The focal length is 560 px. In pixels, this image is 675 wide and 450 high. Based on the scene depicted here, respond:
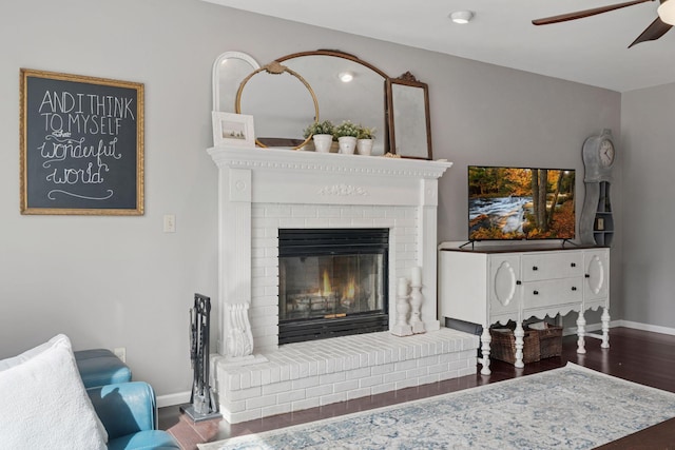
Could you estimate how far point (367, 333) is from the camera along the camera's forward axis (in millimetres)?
4160

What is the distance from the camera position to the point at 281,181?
12.0 ft

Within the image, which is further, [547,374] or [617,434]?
[547,374]

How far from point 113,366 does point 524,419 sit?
2211 millimetres

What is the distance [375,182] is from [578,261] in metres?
2.00

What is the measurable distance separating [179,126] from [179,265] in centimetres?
85

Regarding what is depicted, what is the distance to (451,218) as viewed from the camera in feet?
15.4

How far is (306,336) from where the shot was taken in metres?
3.92

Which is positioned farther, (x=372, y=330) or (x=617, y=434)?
(x=372, y=330)

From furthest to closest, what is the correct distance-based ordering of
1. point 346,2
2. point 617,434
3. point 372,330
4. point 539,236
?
1. point 539,236
2. point 372,330
3. point 346,2
4. point 617,434

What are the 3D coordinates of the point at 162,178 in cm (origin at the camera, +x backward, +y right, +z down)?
(-339, -105, -28)

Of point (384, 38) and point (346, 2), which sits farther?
point (384, 38)

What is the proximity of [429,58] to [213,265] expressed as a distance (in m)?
2.41

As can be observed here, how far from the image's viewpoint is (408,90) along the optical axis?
14.3ft

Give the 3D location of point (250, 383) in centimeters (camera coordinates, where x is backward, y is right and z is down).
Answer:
(-317, -49, 89)

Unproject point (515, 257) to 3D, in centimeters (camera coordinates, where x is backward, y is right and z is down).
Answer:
(-429, 136, 25)

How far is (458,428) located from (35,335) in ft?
7.67

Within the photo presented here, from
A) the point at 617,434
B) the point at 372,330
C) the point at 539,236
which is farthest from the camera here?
the point at 539,236

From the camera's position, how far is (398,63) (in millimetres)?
4352

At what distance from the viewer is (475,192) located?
15.3ft

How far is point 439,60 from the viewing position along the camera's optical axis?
4.58 m

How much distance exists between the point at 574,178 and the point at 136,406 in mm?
4568

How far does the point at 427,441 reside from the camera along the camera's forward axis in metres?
2.87
